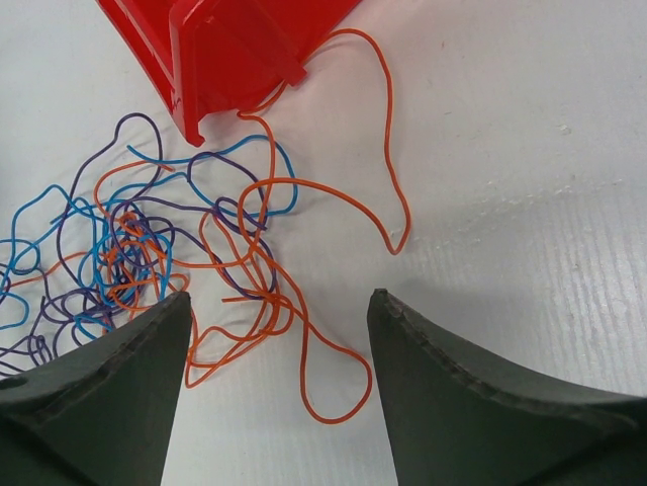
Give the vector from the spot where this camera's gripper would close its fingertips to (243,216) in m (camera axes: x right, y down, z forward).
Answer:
(-0.027, -0.033, 0.074)

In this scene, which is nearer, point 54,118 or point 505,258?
point 505,258

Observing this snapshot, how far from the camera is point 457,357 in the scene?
89 millimetres

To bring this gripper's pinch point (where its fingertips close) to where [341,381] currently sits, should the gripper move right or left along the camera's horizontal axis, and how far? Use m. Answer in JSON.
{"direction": "right", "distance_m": 0.023}

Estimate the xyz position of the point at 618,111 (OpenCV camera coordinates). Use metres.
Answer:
(0.108, -0.048, 0.170)

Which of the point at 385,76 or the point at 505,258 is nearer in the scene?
the point at 505,258

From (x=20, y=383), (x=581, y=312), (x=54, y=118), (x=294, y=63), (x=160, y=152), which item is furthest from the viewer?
(x=54, y=118)

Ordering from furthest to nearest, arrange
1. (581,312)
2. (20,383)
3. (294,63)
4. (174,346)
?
(294,63) → (581,312) → (174,346) → (20,383)

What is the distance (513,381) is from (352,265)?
12.6 centimetres

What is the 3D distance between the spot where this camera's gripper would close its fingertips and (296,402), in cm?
7.9

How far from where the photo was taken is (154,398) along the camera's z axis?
4.01 inches

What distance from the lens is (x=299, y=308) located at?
0.207 meters

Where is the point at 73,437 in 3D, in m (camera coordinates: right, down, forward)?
(-0.038, 0.030, 0.062)

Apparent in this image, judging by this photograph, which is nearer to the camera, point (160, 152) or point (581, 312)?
point (581, 312)

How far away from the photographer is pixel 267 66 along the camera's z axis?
0.190m

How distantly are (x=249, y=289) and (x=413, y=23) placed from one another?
5.72 inches

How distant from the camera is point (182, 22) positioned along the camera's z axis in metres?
0.147

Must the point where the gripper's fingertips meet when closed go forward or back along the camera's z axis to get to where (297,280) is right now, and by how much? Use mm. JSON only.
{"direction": "forward", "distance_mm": 61}

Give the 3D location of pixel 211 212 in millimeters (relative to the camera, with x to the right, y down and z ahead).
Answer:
(-60, -16, 229)

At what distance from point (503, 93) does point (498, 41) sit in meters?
0.023

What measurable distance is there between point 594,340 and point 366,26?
0.163 meters

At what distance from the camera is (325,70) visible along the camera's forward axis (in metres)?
0.214

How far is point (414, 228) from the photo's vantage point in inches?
7.55

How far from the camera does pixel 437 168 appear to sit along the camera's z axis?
191mm

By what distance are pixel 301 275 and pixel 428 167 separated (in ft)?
0.246

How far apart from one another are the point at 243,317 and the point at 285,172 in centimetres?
7.6

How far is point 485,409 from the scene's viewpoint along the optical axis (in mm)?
67
